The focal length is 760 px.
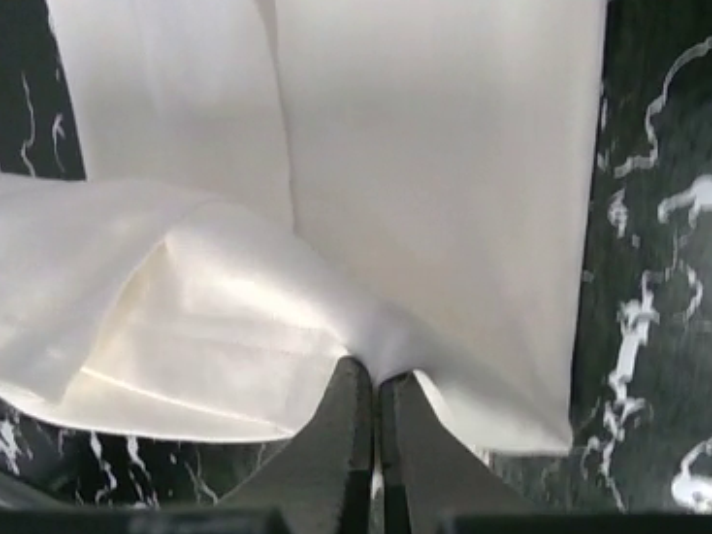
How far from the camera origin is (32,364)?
0.218 m

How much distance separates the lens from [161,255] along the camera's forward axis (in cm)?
20.9

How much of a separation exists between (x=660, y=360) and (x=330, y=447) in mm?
184

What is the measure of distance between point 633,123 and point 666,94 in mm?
12

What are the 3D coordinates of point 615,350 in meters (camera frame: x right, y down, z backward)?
(0.088, 0.028, -0.254)

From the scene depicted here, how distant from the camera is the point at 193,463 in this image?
1.354ft

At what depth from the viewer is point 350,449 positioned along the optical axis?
0.315 feet

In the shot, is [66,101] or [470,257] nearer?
[470,257]

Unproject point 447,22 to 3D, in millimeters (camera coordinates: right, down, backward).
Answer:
(28, -74, -231)

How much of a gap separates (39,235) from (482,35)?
0.474 feet

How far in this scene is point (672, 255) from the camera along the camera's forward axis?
231 mm

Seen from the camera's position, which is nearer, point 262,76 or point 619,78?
point 619,78

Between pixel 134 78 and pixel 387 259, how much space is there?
12.8 centimetres

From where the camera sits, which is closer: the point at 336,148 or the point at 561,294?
the point at 561,294

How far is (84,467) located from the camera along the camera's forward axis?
475mm

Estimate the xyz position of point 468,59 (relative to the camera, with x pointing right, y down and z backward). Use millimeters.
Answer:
(35, -64, -233)

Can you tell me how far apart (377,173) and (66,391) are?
124 millimetres

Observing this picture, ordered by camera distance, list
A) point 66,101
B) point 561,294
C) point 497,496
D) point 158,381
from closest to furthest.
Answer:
point 497,496 < point 158,381 < point 561,294 < point 66,101

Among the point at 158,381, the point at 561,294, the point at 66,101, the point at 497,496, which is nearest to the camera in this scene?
the point at 497,496

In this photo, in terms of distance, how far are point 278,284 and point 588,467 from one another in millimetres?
160

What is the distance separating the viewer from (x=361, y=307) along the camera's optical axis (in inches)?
6.30

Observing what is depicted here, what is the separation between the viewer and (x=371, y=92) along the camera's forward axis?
0.258 meters

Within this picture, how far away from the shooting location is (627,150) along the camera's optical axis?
8.81 inches
